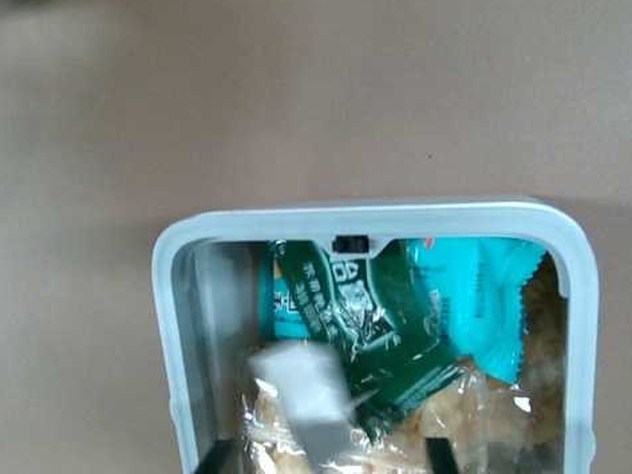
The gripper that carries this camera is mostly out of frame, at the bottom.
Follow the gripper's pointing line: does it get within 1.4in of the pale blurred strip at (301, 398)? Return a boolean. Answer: true
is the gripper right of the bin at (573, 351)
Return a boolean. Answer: false
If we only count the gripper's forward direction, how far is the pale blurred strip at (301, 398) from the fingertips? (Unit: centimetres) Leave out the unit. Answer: 3.6
